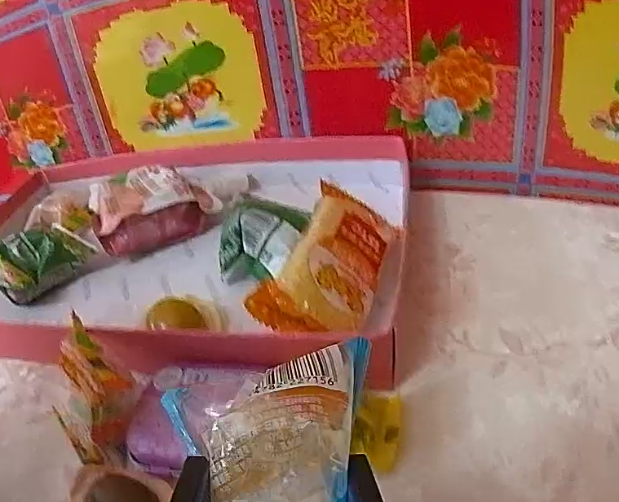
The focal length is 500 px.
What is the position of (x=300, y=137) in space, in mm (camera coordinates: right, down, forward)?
(-5, -73, 317)

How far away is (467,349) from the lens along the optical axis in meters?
0.201

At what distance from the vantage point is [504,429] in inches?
6.55

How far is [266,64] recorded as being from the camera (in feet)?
0.954

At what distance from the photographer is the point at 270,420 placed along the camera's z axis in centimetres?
10.9

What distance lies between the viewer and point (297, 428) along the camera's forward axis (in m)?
0.109

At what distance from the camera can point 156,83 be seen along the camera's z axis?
307mm

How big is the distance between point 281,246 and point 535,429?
0.136 metres

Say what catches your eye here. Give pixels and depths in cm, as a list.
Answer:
- orange cracker packet [328, 275]: 19.7 cm

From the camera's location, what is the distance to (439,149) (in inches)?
11.98

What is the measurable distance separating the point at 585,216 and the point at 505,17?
126mm

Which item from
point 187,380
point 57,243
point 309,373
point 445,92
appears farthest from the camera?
point 445,92

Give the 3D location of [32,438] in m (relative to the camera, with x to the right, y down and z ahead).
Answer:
(-0.121, 0.078, 0.183)

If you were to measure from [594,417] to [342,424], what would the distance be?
116 millimetres

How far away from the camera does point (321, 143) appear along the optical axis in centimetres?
31.2

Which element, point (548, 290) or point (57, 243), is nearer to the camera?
point (548, 290)

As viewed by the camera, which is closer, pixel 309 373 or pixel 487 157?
pixel 309 373

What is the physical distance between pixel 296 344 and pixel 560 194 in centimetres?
22.5
